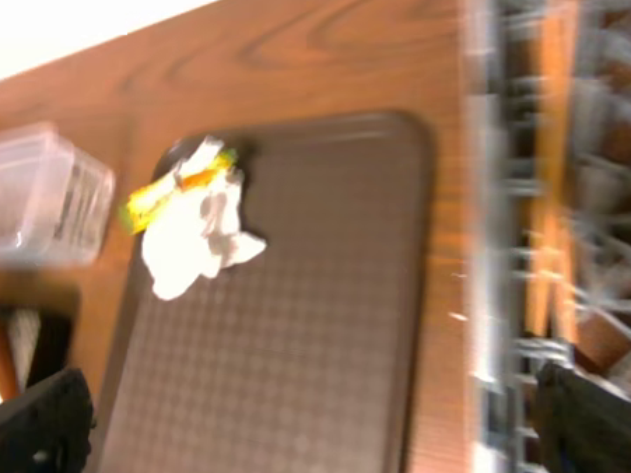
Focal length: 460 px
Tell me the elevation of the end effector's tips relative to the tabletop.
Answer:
0.248 metres.
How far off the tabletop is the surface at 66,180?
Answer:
0.066 metres.
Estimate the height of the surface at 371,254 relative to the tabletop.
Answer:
0.000 metres.
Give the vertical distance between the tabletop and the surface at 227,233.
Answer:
0.017 metres.
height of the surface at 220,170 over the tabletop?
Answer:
0.036 metres.
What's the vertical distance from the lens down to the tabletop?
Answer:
0.338 metres.
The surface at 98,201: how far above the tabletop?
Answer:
0.019 metres.
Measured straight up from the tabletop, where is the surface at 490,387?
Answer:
0.094 metres.
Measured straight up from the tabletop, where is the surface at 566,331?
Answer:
0.016 metres.
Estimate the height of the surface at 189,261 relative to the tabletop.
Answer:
0.024 metres.
